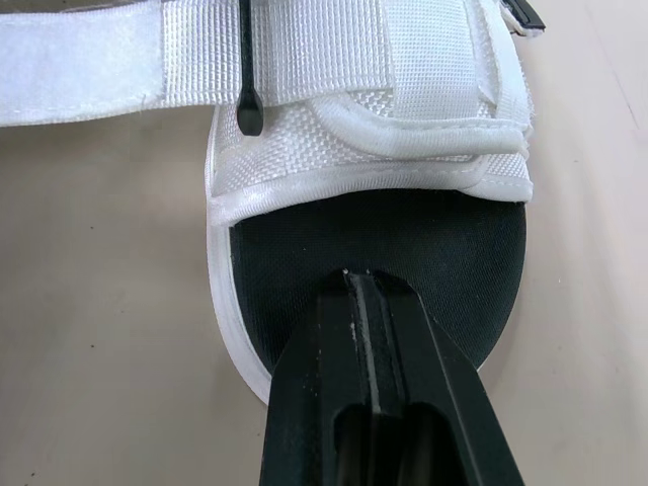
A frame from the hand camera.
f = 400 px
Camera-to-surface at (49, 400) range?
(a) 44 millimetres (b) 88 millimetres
(b) 88 millimetres
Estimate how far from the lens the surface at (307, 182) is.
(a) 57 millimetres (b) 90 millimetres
(b) 90 millimetres
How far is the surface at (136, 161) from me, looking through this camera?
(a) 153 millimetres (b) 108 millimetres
(b) 108 millimetres
